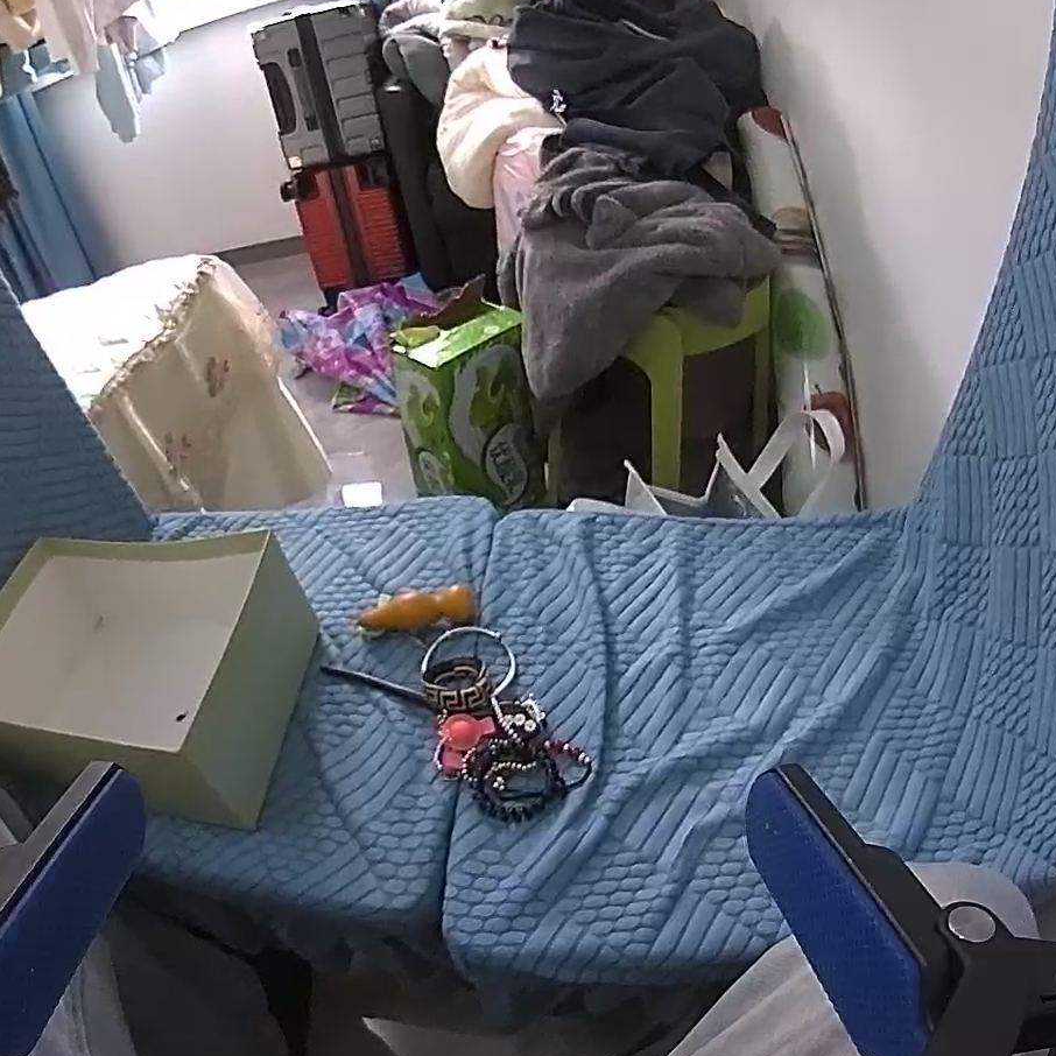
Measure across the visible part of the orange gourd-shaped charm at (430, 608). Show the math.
Actual span ~ 8.8 cm
Opposite edges: (358, 618), (476, 603)
Span in pixels = sqrt((476 - 358)**2 + (618 - 603)**2) = 119 px
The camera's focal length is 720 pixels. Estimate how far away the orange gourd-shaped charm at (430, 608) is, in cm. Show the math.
Depth = focal length * actual span / span in pixels = 720 * 8.8 / 119 = 53.2 cm
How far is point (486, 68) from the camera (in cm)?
110.7
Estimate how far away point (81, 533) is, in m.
0.60
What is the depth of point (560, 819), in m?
0.41
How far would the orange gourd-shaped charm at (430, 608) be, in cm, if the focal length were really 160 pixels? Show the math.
Depth = focal length * actual span / span in pixels = 160 * 8.8 / 119 = 11.8 cm
